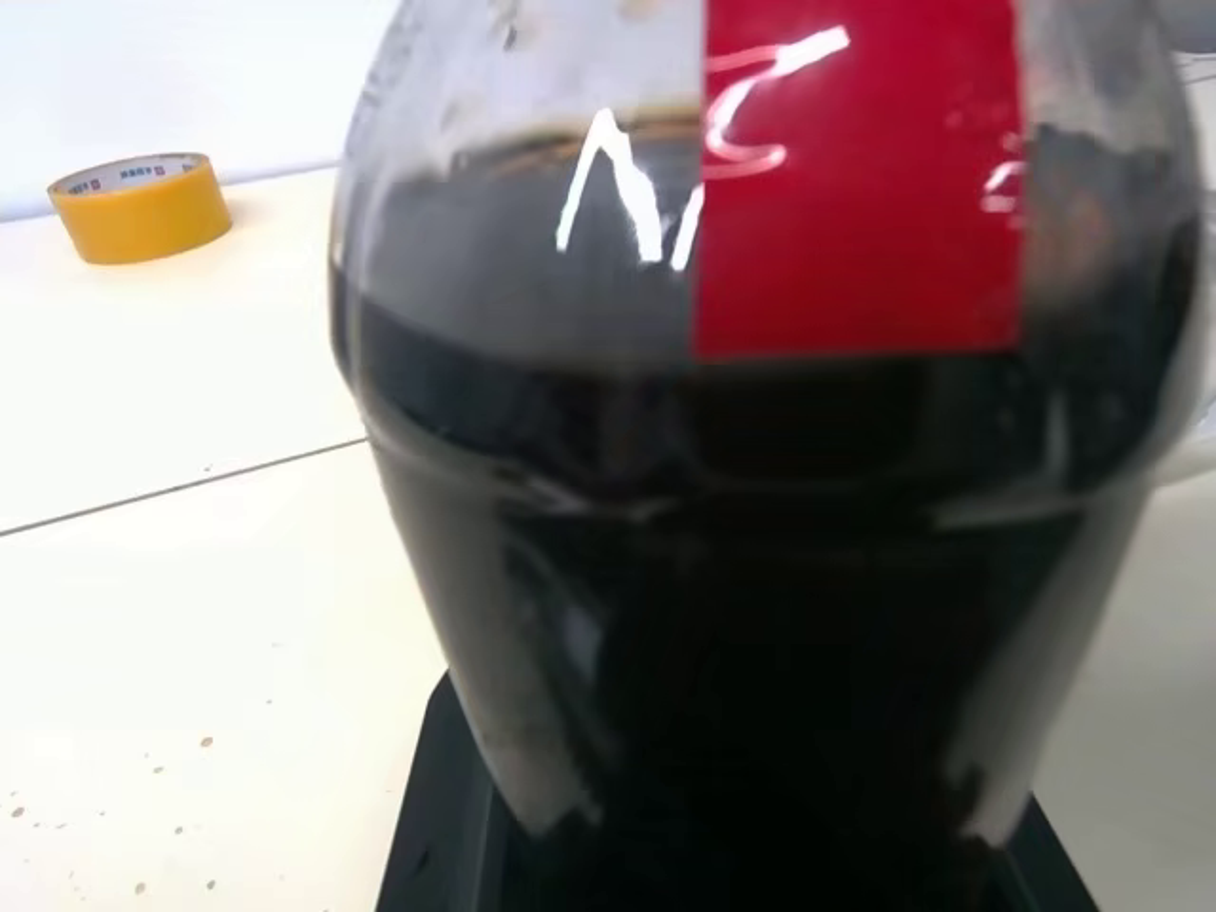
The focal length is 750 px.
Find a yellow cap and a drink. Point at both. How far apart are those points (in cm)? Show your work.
Yellow cap: at (133, 209), depth ~ 40.2 cm
Drink: at (745, 597), depth ~ 9.5 cm
Gap in the image plane ~ 31.5 cm
Depth gap = 40.2 - 9.5 = 30.7 cm
Straight-line distance = sqrt(gap in the image plane**2 + depth gap**2) = sqrt(31.5**2 + 30.7**2) = 44.0 cm
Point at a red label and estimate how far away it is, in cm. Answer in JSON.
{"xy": [871, 247], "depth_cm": 14.2}
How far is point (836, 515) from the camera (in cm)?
10.6
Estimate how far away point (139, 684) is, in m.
0.180
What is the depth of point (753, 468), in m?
0.107
